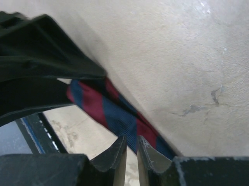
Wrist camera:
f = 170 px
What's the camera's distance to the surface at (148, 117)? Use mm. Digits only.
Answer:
171
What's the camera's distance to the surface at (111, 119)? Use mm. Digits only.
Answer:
172
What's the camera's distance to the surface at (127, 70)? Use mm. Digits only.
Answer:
175
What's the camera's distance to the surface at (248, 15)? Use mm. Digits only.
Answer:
102
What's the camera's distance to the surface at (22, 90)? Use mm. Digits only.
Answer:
175
